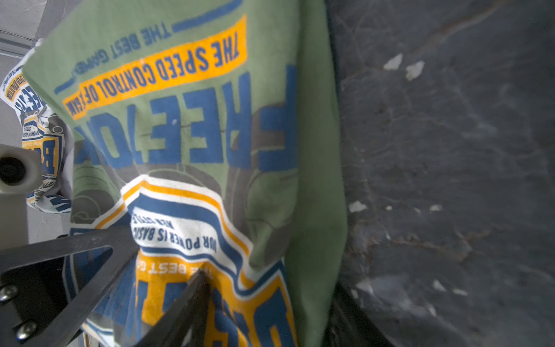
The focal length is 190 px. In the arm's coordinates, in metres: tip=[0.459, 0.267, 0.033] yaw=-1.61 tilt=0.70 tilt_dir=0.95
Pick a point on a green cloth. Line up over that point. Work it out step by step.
Green cloth: pixel (180, 120)
Going straight down, the gripper lands at: (264, 284)
Offset right in the image ≈ -0.025 m
Offset up in the image ≈ 0.072 m
Image right, in the arm's axes = (cos(yaw), sin(yaw)) = (cos(-1.61), sin(-1.61)) = (-0.039, -0.999)
Image up, in the arm's axes = (-sin(yaw), cos(yaw)) = (0.999, -0.039)
Move = offset right × image right + offset up × image up = -0.025 × (-0.039, -0.999) + 0.072 × (0.999, -0.039) = (0.073, 0.022) m
New position = tip + move = (0.459, 0.267) + (0.073, 0.022) = (0.532, 0.289) m
Length of the move = √(0.073² + 0.022²) = 0.076 m
Lined up already (within 0.02 m)? 0.076 ≥ 0.02, so no
